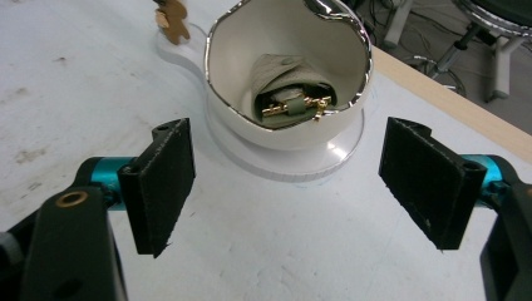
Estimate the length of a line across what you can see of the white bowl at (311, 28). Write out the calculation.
Actual size ≈ 12.0 cm
Edges: (206, 75), (370, 75)
Size in pixels = 370 − 206 = 164 px
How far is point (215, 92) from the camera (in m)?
0.202
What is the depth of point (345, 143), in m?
0.268
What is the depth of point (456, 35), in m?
1.497
